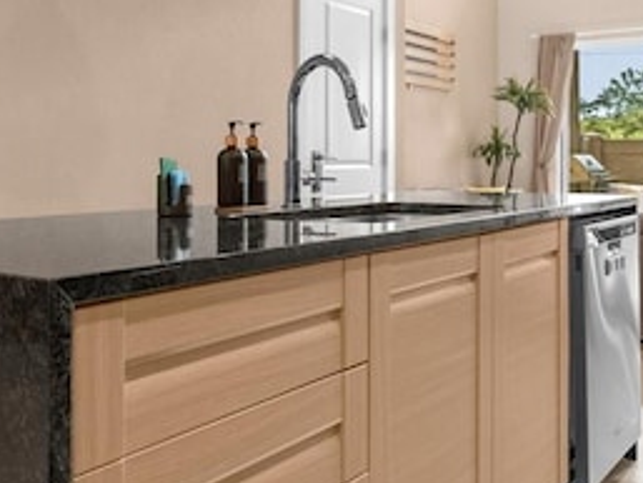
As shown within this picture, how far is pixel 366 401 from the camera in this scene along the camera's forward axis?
146 cm

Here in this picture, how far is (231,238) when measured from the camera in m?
1.35

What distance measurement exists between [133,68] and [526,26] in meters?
5.81

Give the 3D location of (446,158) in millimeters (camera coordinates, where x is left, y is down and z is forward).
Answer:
(-1071, -714, 6959)

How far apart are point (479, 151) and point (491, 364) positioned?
5.88 meters

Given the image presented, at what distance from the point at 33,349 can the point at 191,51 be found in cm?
278

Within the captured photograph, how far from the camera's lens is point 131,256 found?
1.10 meters

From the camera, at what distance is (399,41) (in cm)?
517

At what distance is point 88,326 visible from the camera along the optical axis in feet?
3.10

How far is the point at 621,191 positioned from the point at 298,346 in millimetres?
6887

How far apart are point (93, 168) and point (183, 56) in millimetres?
682

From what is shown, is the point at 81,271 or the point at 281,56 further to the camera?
the point at 281,56

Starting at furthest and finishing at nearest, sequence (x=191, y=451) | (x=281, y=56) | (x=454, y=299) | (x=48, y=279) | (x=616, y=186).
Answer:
(x=616, y=186) → (x=281, y=56) → (x=454, y=299) → (x=191, y=451) → (x=48, y=279)

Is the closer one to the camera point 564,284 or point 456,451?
point 456,451

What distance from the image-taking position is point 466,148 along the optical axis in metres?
7.44

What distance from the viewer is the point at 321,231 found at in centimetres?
150

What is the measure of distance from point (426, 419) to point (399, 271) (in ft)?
1.05

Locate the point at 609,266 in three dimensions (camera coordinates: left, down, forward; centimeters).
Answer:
(-88, 7, 252)

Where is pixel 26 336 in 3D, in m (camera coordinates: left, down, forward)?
(0.32, 0.10, 0.93)

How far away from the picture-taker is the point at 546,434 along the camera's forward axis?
221 cm

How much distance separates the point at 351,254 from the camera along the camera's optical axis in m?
1.37

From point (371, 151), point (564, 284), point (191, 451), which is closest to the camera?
point (191, 451)

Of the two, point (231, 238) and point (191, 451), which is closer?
point (191, 451)
